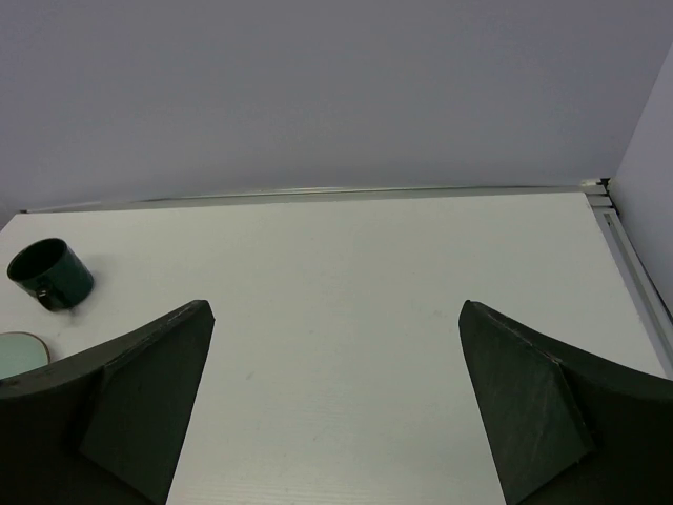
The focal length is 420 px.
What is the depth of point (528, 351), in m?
0.09
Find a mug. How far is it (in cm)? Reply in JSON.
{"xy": [47, 270], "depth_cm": 59.6}
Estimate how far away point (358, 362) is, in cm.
51.2
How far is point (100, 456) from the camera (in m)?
0.08
